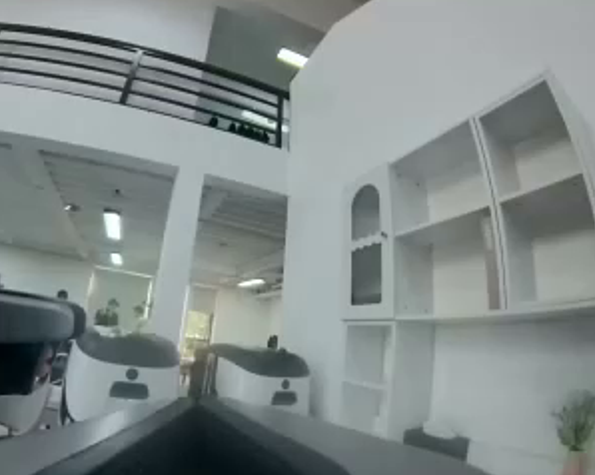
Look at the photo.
[INFO] more remote of the spot at column 408, row 366 and the spot at column 86, row 58: The spot at column 86, row 58
[INFO] depth of the spot at column 172, row 40: 276cm
[INFO] larger camera distance the spot at column 260, row 102 or the spot at column 234, row 38: The spot at column 234, row 38
[INFO] estimated depth of the spot at column 268, row 186: 254cm
[INFO] lens-to-spot at column 146, row 50 distance: 232cm
[INFO] the spot at column 260, row 102 → the spot at column 268, row 186 length: 108cm
